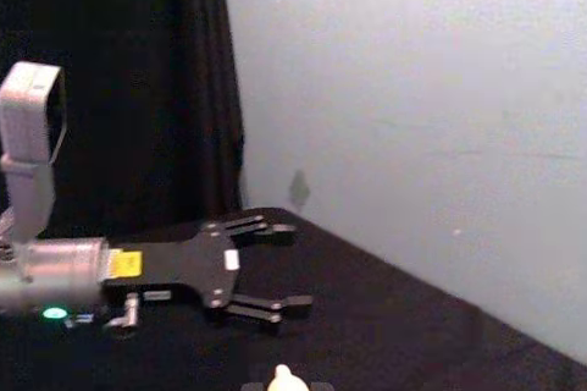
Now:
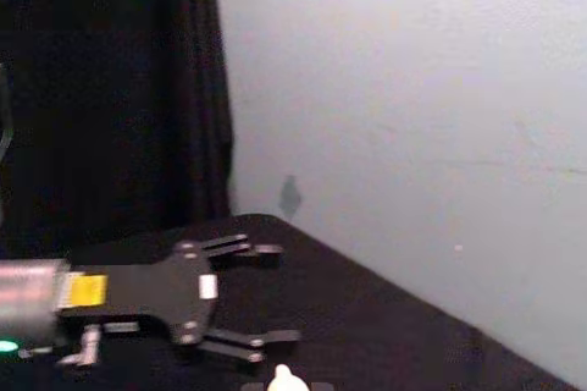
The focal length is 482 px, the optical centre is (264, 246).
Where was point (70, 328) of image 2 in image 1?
[111, 297]
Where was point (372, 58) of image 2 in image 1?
[374, 57]
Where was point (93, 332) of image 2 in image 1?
[134, 300]
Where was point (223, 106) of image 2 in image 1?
[234, 106]
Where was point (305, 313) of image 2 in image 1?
[315, 294]
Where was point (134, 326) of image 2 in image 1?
[168, 295]
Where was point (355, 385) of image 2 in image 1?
[362, 355]
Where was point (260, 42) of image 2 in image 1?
[268, 44]
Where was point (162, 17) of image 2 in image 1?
[175, 22]
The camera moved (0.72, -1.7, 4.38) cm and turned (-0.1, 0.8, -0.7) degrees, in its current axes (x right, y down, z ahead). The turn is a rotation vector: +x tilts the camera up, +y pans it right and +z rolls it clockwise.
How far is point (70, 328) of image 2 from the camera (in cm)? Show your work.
Same point in image 1: (111, 297)
Lens distortion: small
With the camera's turn undone = (111, 297) rotated by (0.1, -0.8, 0.7) degrees = (103, 294)
Shift in y = 294 − 328 = -34 px
Pixels from centre = 294 − 246 = 48 px
Depth = (focal length × move down − pixels from centre × move ahead) ÷ shift = (482 × (-1.7) − 48 × 4.38) ÷ (-34) = (-819.4 − 210.24) ÷ (-34) = -1029.64 ÷ (-34) = 30.3 cm
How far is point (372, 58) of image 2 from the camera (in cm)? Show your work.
Same point in image 1: (374, 57)
Lens distortion: small
With the camera's turn undone = (374, 57) rotated by (0.1, -0.8, 0.7) degrees = (369, 58)
Shift in x = 369 − 372 = -3 px, too small to triangulate
Estimated depth ≈ 53.7 cm
